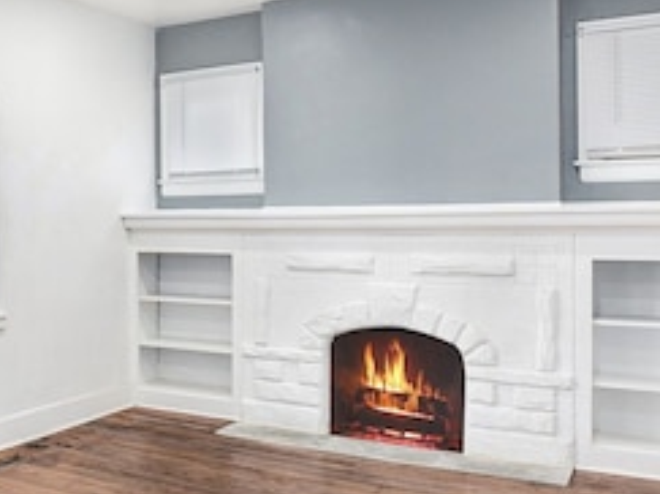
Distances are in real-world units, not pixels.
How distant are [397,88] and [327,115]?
0.46 m

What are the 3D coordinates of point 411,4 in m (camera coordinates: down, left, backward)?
(-1.44, -0.44, -5.34)

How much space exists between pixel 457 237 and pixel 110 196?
2.25 m

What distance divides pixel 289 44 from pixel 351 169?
91 centimetres

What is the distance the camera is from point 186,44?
20.1ft

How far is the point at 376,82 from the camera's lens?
17.8ft

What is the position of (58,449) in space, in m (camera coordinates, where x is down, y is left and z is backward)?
(1.17, 1.56, -4.78)

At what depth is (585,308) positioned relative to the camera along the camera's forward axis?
4.85 metres

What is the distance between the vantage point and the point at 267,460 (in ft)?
15.8

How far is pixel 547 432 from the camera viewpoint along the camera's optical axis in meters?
4.92

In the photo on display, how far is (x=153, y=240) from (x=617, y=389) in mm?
2903

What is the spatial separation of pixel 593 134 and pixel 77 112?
303cm

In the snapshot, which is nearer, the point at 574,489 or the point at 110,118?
the point at 574,489

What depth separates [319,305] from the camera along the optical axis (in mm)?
5371

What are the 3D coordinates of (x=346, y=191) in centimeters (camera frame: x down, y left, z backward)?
(-35, -7, -553)

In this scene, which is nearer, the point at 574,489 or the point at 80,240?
the point at 574,489

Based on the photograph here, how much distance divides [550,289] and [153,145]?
9.42ft

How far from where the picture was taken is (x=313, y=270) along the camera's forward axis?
17.6ft

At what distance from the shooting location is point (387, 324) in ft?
17.2

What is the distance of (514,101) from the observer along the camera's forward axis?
5165 millimetres
